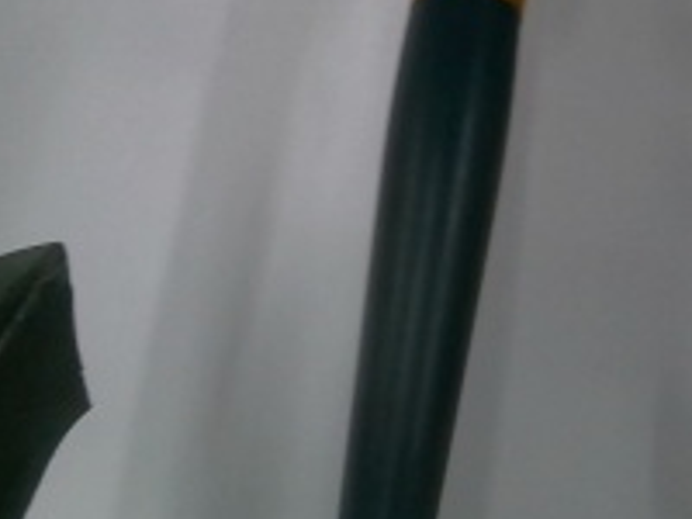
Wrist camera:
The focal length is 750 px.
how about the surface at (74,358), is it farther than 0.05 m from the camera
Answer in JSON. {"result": true}
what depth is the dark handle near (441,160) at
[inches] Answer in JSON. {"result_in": 3.8}
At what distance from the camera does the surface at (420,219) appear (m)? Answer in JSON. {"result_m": 0.096}
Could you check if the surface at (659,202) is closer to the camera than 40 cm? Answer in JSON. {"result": true}
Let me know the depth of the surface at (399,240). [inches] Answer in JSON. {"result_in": 3.8}
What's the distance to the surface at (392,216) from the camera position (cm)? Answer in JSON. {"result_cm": 9.8}
